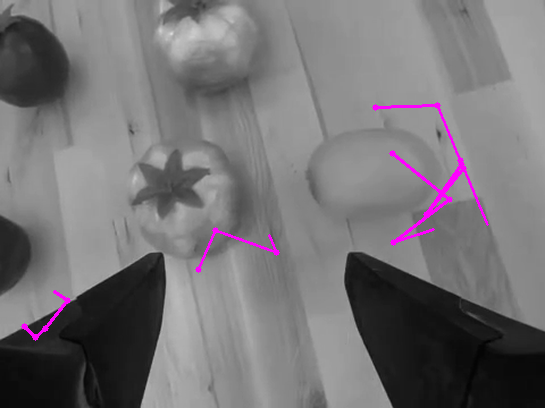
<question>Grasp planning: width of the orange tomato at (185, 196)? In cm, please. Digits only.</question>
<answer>6.9</answer>
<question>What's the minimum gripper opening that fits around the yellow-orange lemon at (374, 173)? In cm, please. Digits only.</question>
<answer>5.3</answer>
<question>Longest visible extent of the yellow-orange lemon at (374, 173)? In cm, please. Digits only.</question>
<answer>7.8</answer>
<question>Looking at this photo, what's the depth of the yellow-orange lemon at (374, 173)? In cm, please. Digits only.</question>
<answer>21.4</answer>
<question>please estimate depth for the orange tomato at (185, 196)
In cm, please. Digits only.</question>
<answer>22.4</answer>
